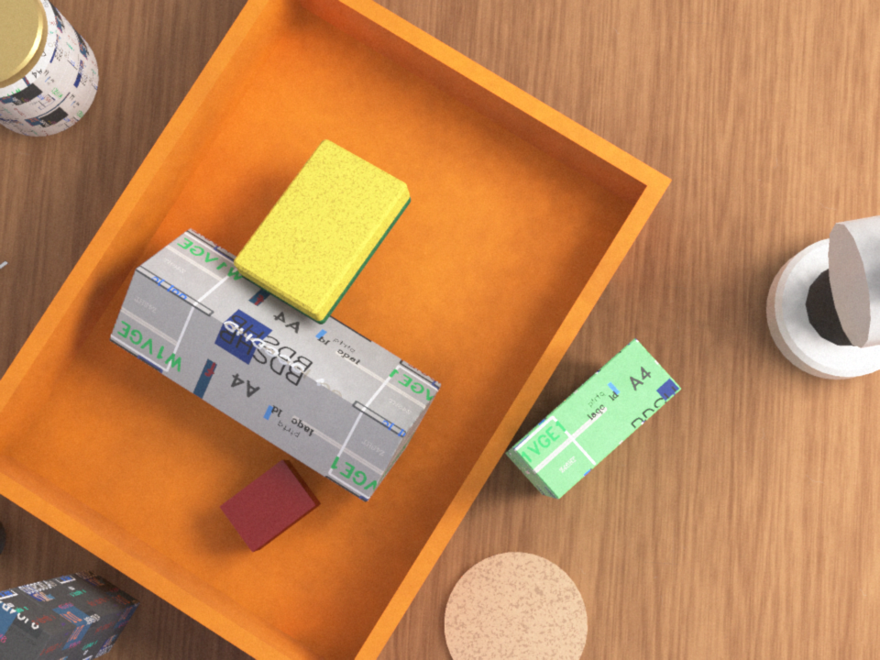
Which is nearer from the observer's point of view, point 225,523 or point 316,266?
point 316,266

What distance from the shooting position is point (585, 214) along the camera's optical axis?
38.13 inches

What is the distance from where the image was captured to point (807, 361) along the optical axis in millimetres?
925

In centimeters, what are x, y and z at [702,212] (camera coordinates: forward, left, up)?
(97.0, -18.4, 8.3)

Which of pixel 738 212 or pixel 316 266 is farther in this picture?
pixel 738 212

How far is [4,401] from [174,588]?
0.538 feet

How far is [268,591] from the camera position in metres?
0.947

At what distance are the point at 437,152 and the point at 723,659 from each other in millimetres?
400

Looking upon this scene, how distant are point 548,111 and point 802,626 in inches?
15.24

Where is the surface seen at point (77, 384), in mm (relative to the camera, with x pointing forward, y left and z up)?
(965, 253, -38)

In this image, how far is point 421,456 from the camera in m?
0.954

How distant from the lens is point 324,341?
2.961ft

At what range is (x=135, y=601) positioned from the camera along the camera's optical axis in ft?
3.090

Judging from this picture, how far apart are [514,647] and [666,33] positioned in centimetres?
44.3

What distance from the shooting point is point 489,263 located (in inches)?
38.06

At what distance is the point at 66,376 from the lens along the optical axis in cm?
96.6
